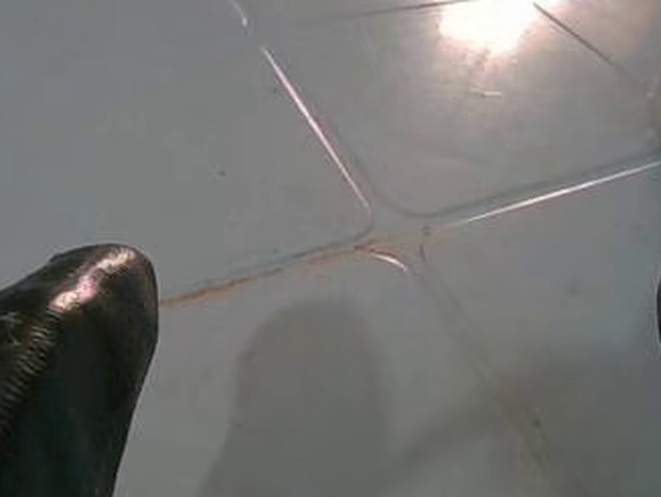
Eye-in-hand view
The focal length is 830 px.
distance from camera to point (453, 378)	16 centimeters
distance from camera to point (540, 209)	21 centimeters
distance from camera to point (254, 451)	14 centimeters
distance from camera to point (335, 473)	14 centimeters
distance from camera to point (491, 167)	22 centimeters
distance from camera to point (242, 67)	26 centimeters
